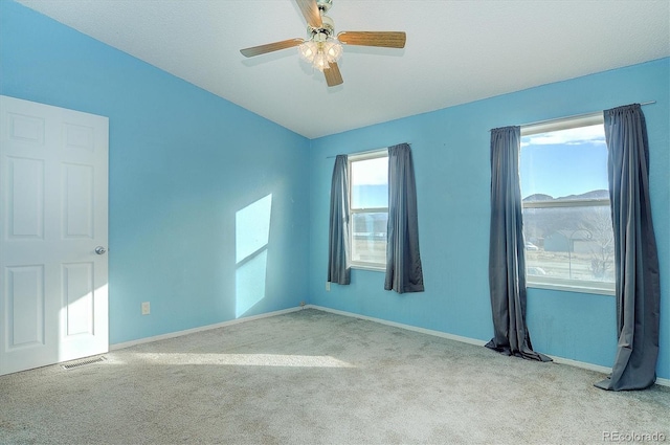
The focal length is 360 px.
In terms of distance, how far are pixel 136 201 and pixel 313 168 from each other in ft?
8.06

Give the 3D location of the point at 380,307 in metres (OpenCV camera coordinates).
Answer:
(0.56, 1.05, 4.40)

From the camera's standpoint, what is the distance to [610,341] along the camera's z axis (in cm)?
286

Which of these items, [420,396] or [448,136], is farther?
[448,136]

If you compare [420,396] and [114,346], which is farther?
[114,346]

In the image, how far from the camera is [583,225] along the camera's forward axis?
3068 mm

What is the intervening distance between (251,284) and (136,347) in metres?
1.45

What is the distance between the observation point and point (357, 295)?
466 cm

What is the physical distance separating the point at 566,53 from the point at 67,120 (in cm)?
414

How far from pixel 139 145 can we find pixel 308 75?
6.01 feet

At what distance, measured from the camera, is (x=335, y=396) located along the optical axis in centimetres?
245

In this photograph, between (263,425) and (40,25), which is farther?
(40,25)

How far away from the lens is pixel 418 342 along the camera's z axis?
3611 mm

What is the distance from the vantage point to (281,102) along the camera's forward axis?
13.7 ft

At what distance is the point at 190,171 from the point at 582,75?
3.89m

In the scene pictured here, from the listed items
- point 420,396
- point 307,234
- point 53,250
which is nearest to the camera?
point 420,396

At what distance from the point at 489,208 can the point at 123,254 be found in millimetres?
3617

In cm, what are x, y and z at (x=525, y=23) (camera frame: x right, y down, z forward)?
(132, -138, 247)

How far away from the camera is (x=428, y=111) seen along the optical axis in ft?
13.1

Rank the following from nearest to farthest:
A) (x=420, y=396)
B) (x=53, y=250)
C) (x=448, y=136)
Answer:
(x=420, y=396), (x=53, y=250), (x=448, y=136)

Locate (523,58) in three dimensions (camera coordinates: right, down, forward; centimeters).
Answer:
(152, -132, 286)

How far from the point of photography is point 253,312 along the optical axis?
14.9ft

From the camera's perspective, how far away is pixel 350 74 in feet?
11.2
